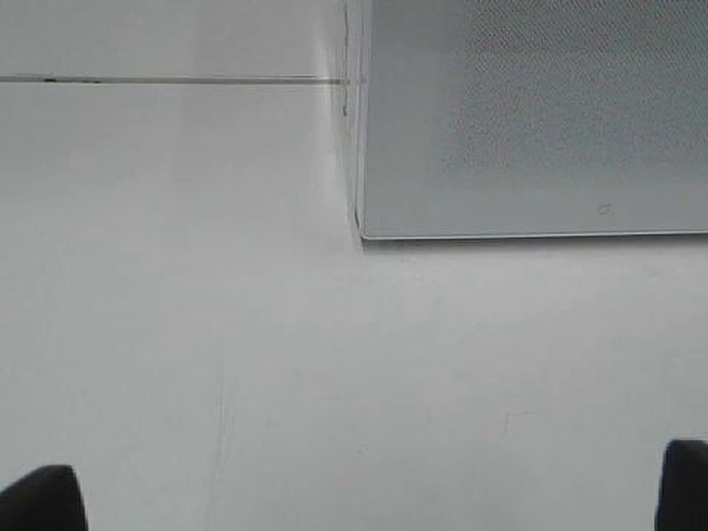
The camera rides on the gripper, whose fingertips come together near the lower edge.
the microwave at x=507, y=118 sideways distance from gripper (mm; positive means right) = 86
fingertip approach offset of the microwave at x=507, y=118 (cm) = 37.2
